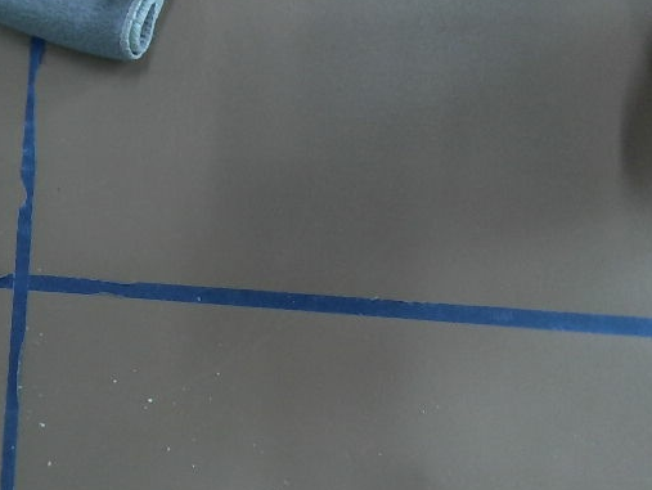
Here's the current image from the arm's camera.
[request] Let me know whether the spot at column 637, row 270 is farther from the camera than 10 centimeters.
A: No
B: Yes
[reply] B
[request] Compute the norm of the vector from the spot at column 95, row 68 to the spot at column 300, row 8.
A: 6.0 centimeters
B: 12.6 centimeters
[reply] B
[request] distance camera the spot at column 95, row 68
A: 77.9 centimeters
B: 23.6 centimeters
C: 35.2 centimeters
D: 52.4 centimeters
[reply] C
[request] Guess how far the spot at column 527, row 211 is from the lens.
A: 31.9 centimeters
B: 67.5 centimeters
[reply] A
